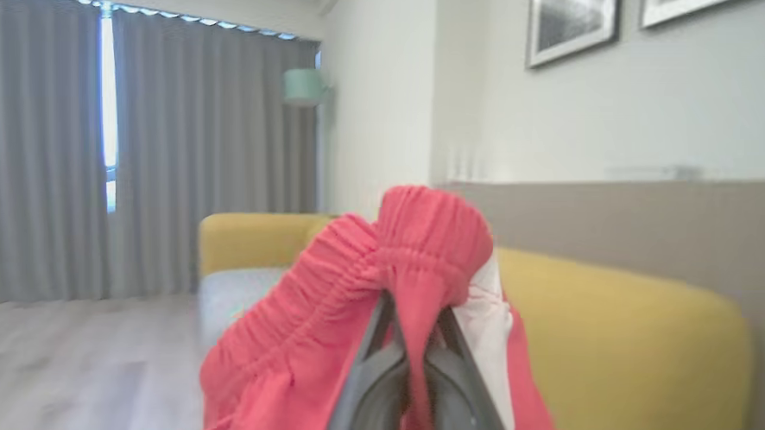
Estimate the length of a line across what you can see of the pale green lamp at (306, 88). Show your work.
Physical span ≈ 30.4 cm
Opposite edges: (283, 88), (327, 88)
Span in the image = 327 - 283 = 44 px
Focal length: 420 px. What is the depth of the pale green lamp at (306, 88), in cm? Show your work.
Distance = focal length · physical span / span in the image = 420 · 30.4 / 44 = 290.2 cm
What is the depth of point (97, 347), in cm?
207.5
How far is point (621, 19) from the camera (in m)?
1.327
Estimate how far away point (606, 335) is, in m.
0.762
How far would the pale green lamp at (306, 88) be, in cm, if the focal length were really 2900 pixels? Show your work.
Distance = focal length · physical span / span in the image = 2900 · 30.4 / 44 = 2003.6 cm
